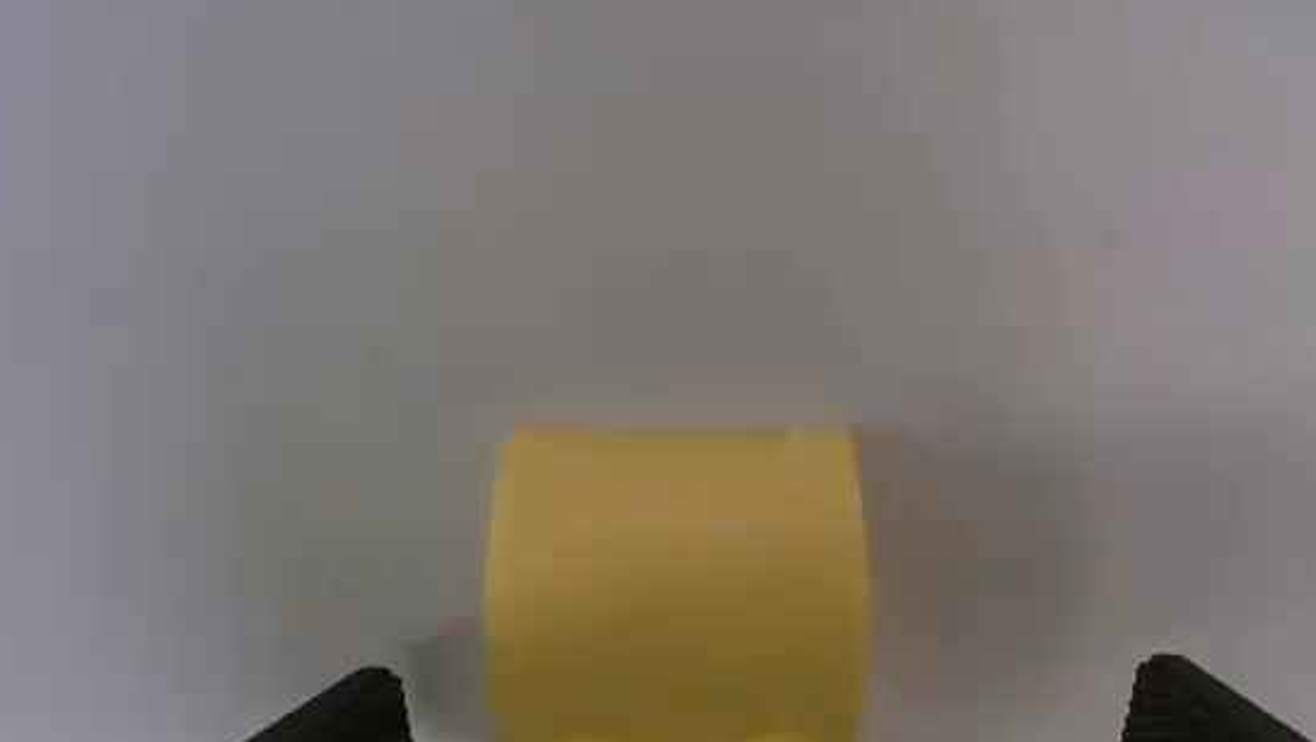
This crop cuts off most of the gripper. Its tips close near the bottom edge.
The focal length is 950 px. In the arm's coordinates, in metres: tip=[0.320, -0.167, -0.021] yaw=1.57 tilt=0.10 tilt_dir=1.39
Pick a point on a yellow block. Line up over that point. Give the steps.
Yellow block: at (677, 586)
Where the gripper would land: (771, 716)
Error right in the picture ≈ -0.009 m
Error up in the picture ≈ 0.023 m
Picture right, in the arm's axes = (cos(yaw), sin(yaw)) = (cos(1.57), sin(1.57)) = (0.001, 1.000)
Picture up, in the arm's axes = (-sin(yaw), cos(yaw)) = (-1.000, 0.001)
Move = error right × picture right + error up × picture up = -0.009 × (0.001, 1.000) + 0.023 × (-1.000, 0.001) = (-0.023, -0.009) m
Target = tip + move = (0.320, -0.167) + (-0.023, -0.009) = (0.297, -0.176) m
Distance to move = √((-0.023)² + (-0.009)²) = 0.025 m
Lined up already (within 0.02 m)? 0.025 ≥ 0.02, so no
